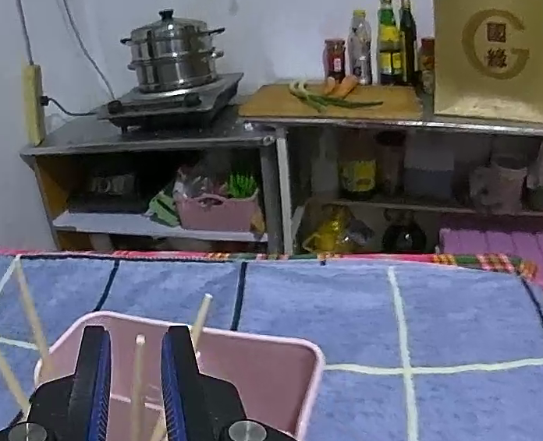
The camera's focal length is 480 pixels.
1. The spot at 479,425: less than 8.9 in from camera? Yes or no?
No.
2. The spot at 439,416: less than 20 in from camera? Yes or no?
Yes.
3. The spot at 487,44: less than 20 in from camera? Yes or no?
No.
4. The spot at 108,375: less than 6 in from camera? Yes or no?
Yes.
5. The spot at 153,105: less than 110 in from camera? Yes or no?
Yes.
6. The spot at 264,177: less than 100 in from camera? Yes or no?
Yes.
